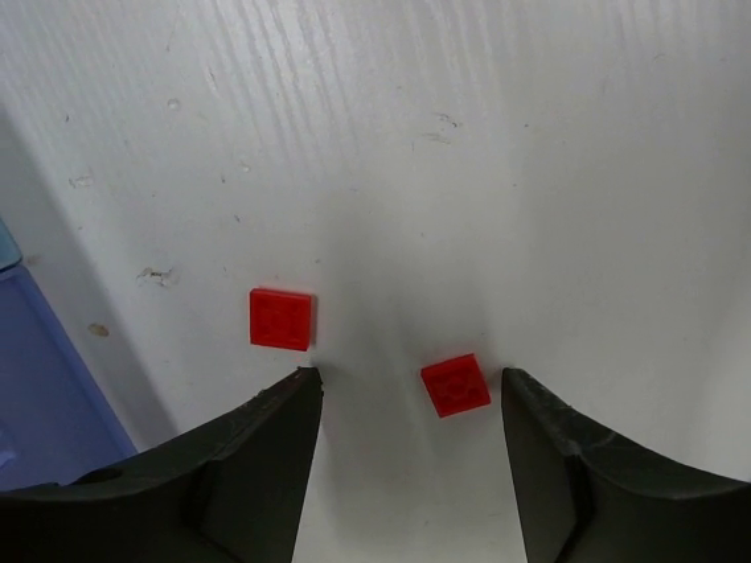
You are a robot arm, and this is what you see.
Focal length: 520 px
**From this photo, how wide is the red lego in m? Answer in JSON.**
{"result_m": 0.017}

